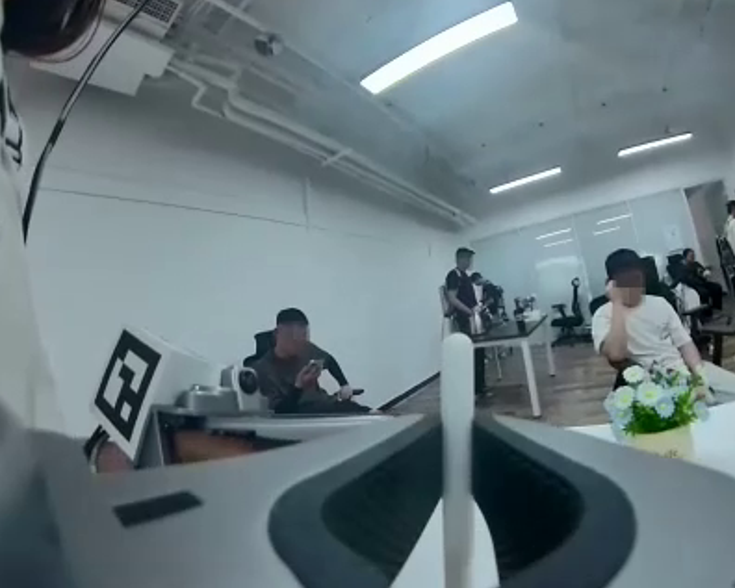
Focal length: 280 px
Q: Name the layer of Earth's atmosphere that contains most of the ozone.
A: The stratosphere
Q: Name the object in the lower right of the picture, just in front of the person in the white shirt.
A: It is a small pot of artificial-looking flowers.
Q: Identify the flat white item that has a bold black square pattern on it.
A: It is a printed square marker, like the ones used for visual tracking.
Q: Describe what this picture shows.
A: A wide-angle view of an office-like room with white walls and ceiling lights, where several people sit or stand near tables, with part of a gripper in the foreground.
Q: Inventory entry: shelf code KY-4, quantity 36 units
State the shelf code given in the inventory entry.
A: KY-4
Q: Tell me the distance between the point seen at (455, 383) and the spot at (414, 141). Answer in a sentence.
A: It comes to 4.59 m.
